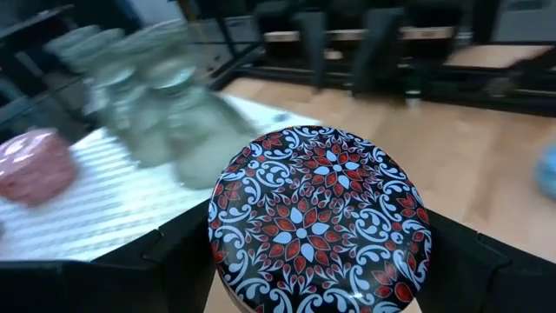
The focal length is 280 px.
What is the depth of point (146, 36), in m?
0.156
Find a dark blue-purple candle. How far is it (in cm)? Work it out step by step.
Position in the image: (319, 216)
Endpoints: (208, 219), (428, 219)
Size in pixels = 428 - 208 = 220 px
True size ≈ 5.8 cm
Depth = focal length × true size / size in pixels = 280 × 5.8 / 220 = 7.4 cm
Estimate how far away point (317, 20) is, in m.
0.256
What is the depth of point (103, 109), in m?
0.256
